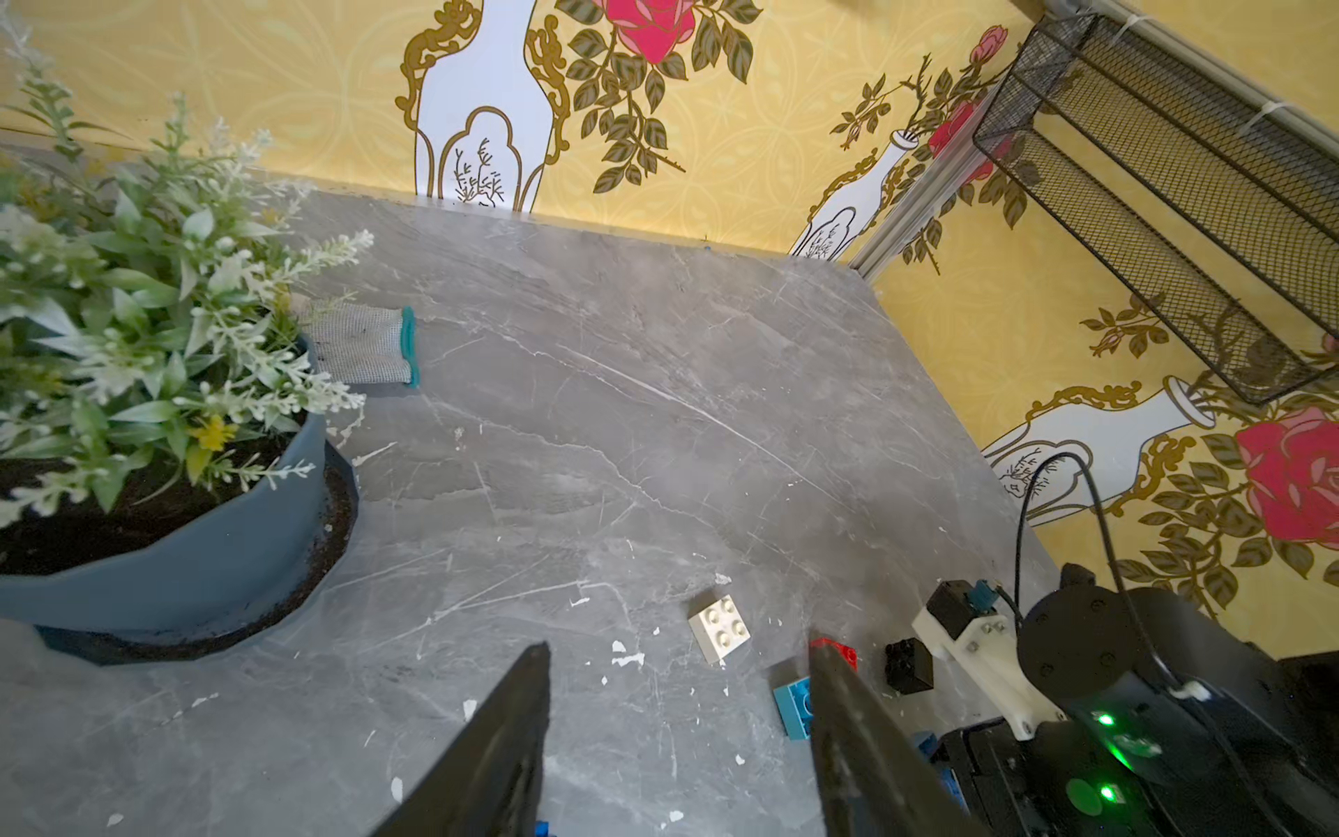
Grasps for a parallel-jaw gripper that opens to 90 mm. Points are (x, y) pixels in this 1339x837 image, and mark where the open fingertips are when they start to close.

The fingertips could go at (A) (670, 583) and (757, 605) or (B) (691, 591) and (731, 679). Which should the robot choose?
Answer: B

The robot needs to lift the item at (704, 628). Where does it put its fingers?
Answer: [[668, 622], [759, 641]]

